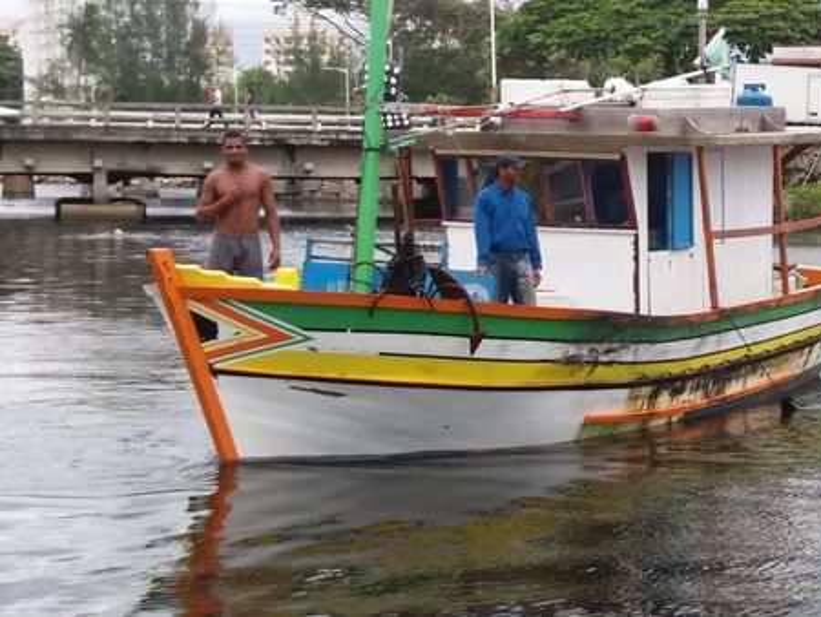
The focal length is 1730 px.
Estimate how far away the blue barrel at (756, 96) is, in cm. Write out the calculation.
Edges: (735, 98), (772, 98)
Real span ≈ 31.1 cm
Span in the image = 772 - 735 = 37 px
Distance = focal length · real span / span in the image = 1730 · 31.1 / 37 = 1454.1 cm
